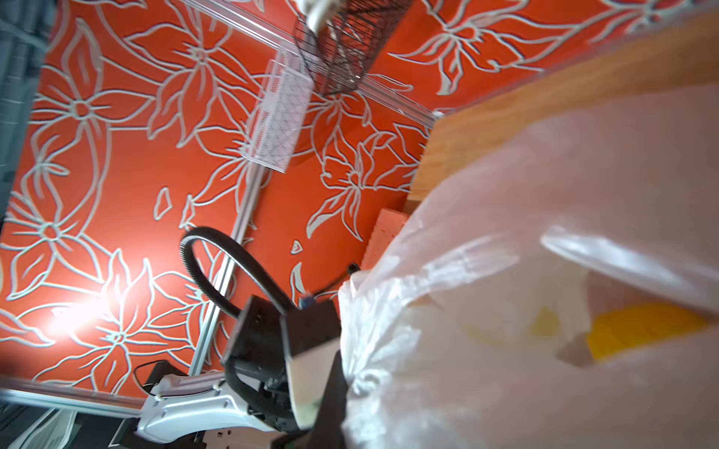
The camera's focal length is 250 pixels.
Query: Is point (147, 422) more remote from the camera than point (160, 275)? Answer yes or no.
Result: No.
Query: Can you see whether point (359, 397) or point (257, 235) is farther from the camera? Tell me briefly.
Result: Looking at point (359, 397) and point (257, 235), the one further back is point (257, 235).
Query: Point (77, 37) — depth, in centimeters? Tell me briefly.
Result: The estimated depth of point (77, 37) from the camera is 57.2cm.
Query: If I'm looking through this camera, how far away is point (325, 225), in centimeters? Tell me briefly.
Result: From where the picture was taken, point (325, 225) is about 76.6cm away.
